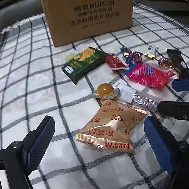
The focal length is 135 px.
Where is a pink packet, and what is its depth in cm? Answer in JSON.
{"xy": [149, 73], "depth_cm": 21.4}
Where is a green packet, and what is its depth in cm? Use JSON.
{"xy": [83, 62], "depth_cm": 25.7}
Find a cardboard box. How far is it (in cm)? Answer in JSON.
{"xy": [90, 11], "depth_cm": 29.7}
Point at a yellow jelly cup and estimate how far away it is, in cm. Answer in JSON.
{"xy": [105, 90], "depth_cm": 20.4}
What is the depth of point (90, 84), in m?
0.24
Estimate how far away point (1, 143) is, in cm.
16.2
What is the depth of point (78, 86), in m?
0.24
